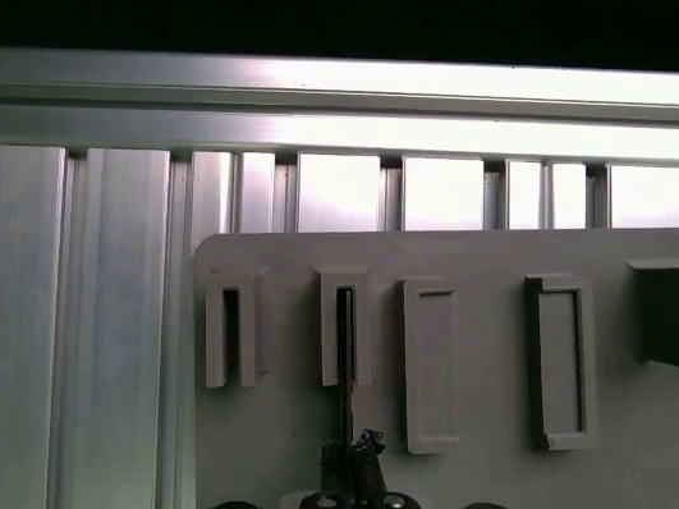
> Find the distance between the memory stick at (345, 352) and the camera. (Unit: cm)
16.9
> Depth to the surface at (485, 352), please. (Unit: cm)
18.6
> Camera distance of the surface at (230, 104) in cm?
18.9
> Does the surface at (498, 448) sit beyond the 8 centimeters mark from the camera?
yes
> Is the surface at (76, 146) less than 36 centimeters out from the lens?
yes
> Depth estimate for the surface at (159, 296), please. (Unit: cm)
18.3
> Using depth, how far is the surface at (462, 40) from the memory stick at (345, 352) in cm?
81.3
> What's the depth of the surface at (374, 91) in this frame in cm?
19.1
